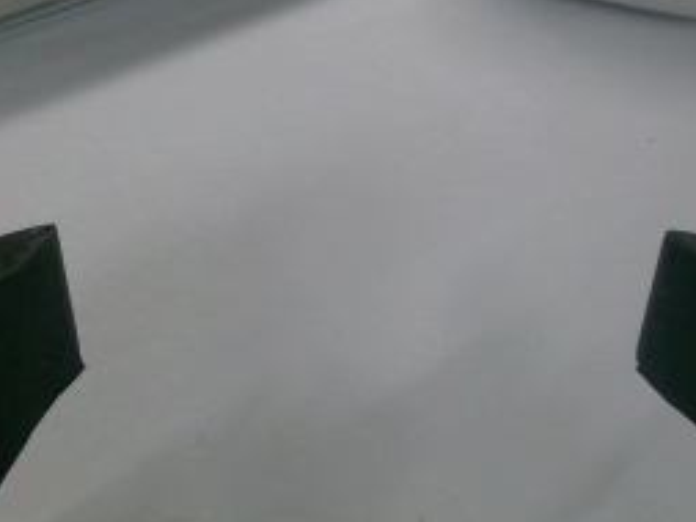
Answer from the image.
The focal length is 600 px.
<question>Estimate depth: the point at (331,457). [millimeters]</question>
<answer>127 mm</answer>
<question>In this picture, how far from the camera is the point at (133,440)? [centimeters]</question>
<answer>12.6 cm</answer>
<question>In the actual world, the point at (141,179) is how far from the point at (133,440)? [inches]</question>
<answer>3.0 in</answer>
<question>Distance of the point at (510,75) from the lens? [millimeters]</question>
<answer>206 mm</answer>
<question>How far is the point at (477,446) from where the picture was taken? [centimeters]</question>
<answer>13.1 cm</answer>
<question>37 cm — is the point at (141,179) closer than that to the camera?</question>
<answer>yes</answer>
